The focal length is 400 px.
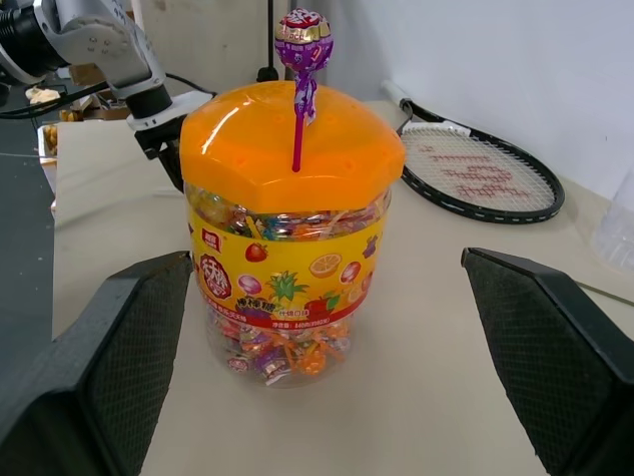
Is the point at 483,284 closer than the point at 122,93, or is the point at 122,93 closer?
the point at 483,284

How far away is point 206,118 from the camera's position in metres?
0.249

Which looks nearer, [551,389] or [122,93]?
[551,389]

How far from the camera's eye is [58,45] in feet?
1.140

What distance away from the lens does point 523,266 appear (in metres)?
0.082

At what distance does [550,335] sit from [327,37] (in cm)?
16.3

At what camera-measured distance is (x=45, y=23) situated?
0.334 m

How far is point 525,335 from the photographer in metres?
0.077

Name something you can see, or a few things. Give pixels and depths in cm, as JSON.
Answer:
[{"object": "jar", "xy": [289, 289], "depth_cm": 26.8}]

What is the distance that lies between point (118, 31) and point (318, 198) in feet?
0.927

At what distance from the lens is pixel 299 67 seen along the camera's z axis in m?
0.187

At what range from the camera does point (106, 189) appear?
0.548 metres

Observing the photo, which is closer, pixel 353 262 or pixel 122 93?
pixel 353 262

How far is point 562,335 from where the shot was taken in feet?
0.219

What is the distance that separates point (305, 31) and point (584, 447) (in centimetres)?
17.7

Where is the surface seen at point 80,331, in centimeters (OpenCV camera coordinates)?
(-3.8, 1.5, 6.2)

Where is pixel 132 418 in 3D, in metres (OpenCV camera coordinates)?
(-0.031, 0.031, 0.066)
